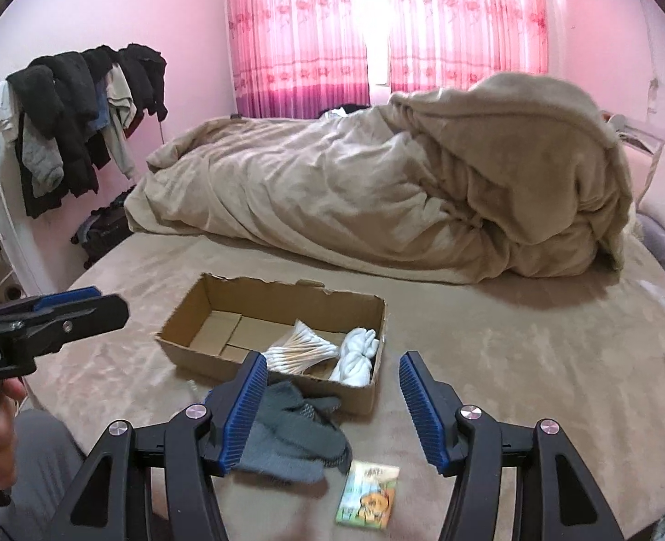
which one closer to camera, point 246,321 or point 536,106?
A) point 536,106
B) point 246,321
A
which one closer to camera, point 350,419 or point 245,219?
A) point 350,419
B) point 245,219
A
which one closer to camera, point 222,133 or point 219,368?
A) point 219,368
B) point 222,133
A
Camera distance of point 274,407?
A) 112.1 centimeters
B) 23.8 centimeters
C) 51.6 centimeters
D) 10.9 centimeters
B
